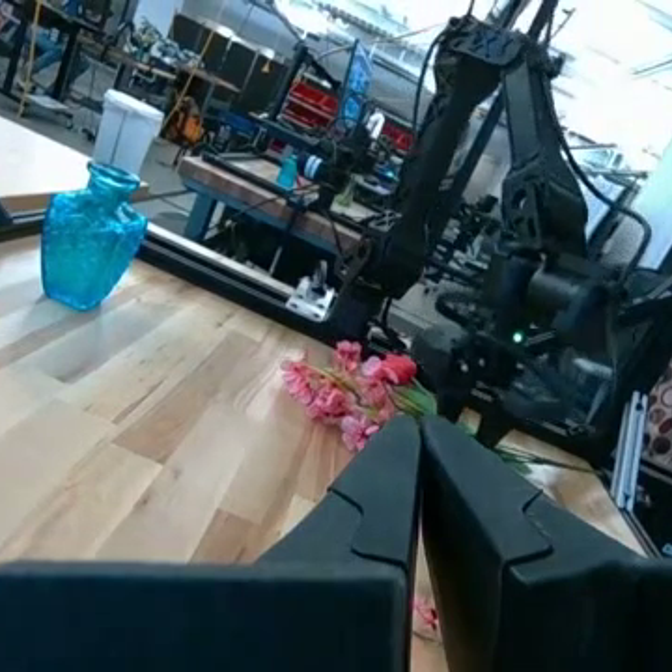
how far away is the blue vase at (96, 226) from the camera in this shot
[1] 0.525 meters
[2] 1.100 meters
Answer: 1
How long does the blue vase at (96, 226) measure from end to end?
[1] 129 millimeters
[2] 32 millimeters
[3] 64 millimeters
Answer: 1
